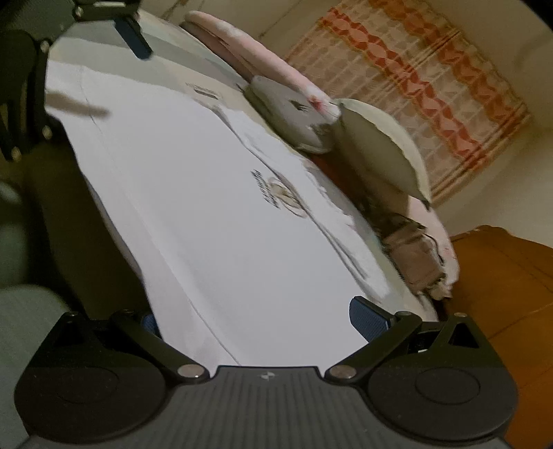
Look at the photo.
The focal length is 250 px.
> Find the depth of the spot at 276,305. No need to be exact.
About 21 cm
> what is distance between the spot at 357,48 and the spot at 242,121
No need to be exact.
About 248 cm
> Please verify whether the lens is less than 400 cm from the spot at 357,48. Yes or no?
Yes
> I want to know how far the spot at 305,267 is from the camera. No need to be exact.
About 28 cm
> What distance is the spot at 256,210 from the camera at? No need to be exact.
About 29 cm
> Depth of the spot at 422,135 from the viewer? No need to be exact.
About 204 cm
